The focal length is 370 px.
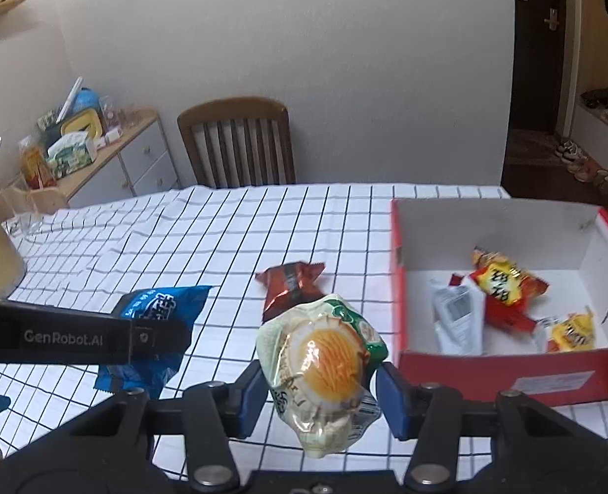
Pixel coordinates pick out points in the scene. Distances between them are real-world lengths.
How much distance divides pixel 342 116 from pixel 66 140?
35.96 inches

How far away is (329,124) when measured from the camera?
124.7 centimetres

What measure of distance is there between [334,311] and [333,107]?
1.185 meters

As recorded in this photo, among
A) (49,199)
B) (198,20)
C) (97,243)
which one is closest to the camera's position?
(97,243)

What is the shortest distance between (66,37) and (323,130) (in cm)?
112.0

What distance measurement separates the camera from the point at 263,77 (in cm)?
116.4

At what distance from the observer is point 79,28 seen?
103.6 cm

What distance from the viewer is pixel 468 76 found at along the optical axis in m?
1.058

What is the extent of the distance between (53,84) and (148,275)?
1.111 metres

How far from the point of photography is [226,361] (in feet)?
1.274

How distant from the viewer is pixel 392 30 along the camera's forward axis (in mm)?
1008

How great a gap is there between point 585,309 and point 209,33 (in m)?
1.268

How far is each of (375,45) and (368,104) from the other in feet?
0.695

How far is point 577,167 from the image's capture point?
6.573ft

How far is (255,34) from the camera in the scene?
1.066m

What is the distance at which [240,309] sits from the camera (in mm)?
449

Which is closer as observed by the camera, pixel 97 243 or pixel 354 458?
pixel 354 458

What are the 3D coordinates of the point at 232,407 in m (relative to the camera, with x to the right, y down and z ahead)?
(-0.020, 0.044, 0.093)

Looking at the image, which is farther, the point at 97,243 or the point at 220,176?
the point at 220,176

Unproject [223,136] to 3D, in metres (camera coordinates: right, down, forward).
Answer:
(-0.296, -0.407, 1.292)

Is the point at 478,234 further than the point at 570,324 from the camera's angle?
Yes

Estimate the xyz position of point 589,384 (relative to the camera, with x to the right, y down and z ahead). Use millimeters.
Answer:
(259, 119, 241)

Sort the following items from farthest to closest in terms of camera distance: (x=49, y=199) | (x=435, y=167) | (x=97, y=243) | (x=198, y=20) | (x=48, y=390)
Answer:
(x=435, y=167) → (x=198, y=20) → (x=49, y=199) → (x=97, y=243) → (x=48, y=390)
